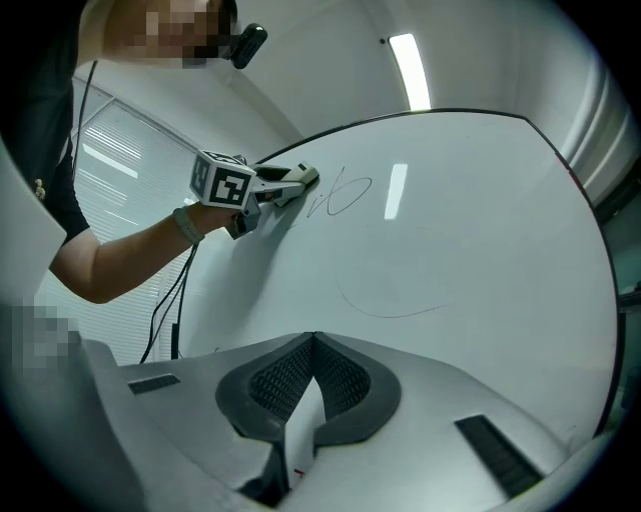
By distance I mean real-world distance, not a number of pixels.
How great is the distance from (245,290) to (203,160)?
0.243m

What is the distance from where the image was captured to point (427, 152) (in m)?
0.220

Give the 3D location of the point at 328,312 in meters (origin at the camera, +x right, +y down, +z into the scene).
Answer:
(0.013, 0.083, 0.209)

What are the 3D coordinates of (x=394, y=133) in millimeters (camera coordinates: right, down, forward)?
(170, -277, 267)

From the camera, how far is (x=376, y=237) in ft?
0.704

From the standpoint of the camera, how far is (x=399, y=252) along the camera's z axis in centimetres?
19.4

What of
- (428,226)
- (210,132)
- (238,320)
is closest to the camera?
(428,226)

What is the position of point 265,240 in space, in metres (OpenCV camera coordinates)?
(-0.113, -0.031, 0.309)

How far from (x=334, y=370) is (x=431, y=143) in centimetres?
39.4

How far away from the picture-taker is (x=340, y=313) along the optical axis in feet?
0.662

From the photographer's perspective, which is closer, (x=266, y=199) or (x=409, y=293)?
(x=409, y=293)

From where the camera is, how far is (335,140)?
33.3 cm

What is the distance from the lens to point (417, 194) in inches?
8.14

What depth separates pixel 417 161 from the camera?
22.3 centimetres

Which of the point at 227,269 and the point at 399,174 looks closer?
the point at 399,174

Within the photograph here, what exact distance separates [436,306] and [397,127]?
0.387 m

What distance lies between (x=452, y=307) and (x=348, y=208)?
0.213 meters

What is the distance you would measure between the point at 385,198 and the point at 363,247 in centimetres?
9.3

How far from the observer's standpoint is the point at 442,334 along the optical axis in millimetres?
140

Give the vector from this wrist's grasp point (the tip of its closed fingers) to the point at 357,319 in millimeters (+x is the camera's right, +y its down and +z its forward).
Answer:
(58, 33, 83)

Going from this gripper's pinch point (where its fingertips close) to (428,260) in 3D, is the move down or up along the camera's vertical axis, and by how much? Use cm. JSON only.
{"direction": "up", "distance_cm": 4.6}

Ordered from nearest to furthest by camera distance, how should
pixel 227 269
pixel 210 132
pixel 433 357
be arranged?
pixel 433 357 < pixel 227 269 < pixel 210 132

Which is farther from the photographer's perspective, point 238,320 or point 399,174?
point 238,320

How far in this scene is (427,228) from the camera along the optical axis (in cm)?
18.6

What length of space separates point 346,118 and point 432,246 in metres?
2.064

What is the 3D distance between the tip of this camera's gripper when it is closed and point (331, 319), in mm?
107

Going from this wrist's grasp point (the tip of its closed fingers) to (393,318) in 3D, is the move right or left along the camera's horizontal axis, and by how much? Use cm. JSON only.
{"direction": "right", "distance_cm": 10.0}
